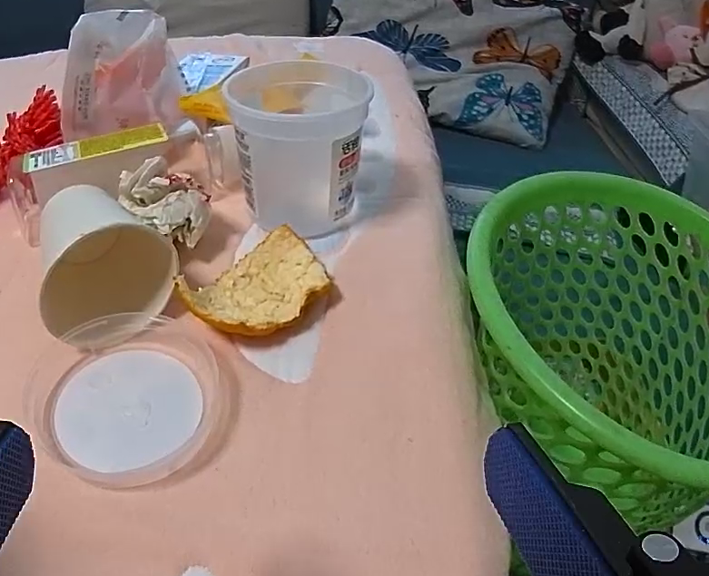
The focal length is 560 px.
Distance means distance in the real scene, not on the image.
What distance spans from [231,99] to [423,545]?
25.3cm

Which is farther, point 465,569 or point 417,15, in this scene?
point 417,15

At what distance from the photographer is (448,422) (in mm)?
259

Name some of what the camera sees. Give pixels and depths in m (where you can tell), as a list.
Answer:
- clear round lid [132, 411]
- clear tub [300, 146]
- orange peel [260, 287]: 0.308 m
- tipped white paper cup [105, 268]: 0.259 m
- blue sofa [491, 146]: 1.128 m
- green basket [650, 336]: 0.452 m

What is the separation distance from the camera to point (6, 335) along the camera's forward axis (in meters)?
0.272

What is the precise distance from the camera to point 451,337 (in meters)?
0.298

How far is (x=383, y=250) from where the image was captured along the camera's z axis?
350mm

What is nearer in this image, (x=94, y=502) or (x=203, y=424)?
(x=94, y=502)

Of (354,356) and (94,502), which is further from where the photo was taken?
(354,356)

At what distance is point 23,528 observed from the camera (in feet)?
0.631

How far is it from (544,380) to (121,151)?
283 mm

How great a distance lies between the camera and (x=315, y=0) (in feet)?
4.121

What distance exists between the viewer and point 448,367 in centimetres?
28.3

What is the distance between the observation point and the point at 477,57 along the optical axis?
3.870 ft

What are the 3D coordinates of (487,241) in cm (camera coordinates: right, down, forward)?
(8.1, -2.7, 33.2)

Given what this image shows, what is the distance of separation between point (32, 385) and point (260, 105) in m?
0.224

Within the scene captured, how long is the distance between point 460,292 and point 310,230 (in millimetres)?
102

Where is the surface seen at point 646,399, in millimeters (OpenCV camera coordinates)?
(277, 104, 466)
